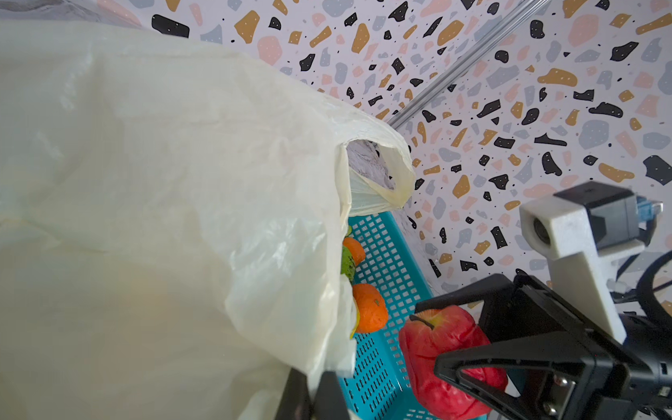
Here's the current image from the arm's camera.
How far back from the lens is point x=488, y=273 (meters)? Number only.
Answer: 0.767
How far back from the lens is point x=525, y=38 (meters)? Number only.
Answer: 0.736
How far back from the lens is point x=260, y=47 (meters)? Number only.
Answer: 0.521
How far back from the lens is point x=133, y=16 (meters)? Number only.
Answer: 0.390
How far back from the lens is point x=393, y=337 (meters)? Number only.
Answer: 0.431
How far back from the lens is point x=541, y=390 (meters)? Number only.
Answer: 0.174
